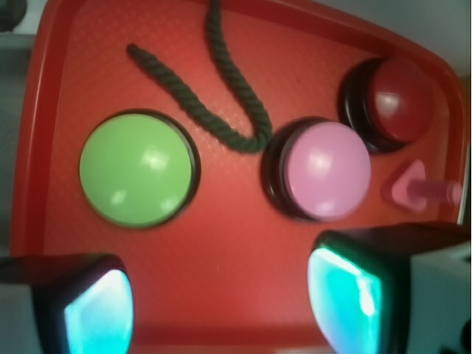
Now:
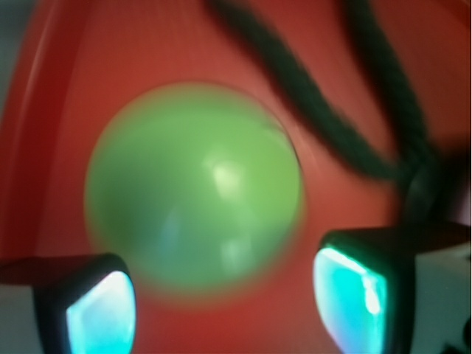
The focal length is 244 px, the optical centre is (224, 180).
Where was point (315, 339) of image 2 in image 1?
[203, 223]
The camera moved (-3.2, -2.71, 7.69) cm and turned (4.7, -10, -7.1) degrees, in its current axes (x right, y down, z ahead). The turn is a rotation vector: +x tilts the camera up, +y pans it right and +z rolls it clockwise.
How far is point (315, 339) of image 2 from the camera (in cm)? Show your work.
Same point in image 1: (203, 223)
Lens distortion: too large to triangulate
Depth by eye ≈ 11.2 cm
